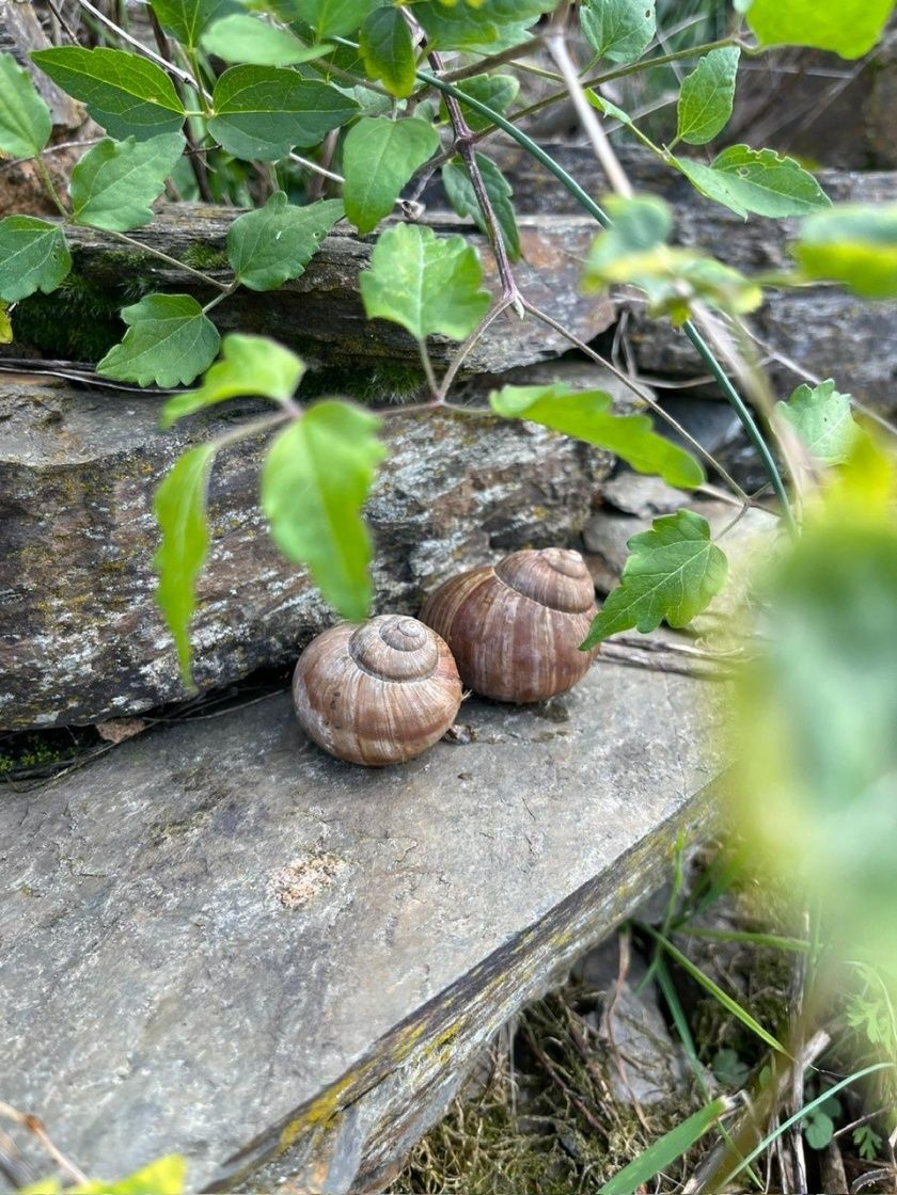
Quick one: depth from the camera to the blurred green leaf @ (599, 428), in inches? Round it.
10 inches.
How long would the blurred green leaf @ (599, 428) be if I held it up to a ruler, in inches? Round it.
2 inches.
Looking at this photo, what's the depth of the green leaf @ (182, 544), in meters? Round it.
0.24 meters.
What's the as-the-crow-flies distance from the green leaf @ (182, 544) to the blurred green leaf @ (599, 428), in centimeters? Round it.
9 centimeters.
